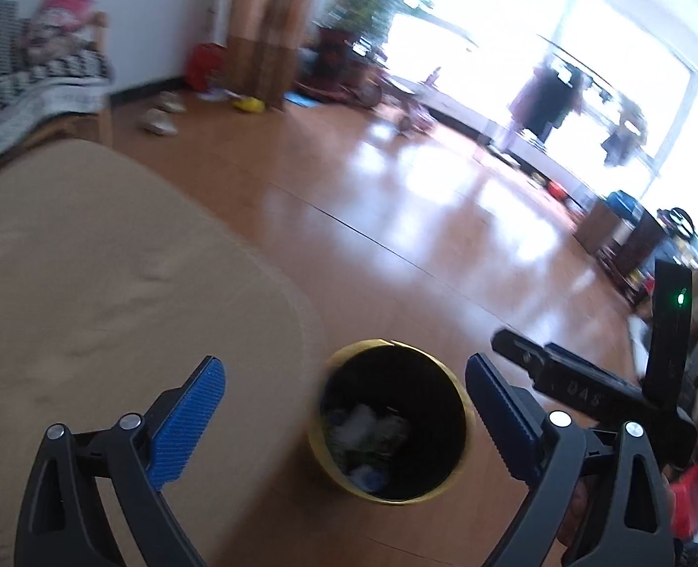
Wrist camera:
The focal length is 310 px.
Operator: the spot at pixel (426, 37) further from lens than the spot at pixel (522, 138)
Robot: No.
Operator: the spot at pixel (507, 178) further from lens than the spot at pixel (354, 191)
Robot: Yes.
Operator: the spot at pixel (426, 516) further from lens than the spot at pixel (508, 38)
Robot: No.
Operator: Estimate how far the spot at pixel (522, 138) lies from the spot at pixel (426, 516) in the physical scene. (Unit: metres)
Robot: 3.12 m.
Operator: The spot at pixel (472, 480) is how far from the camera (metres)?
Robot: 0.57 m.
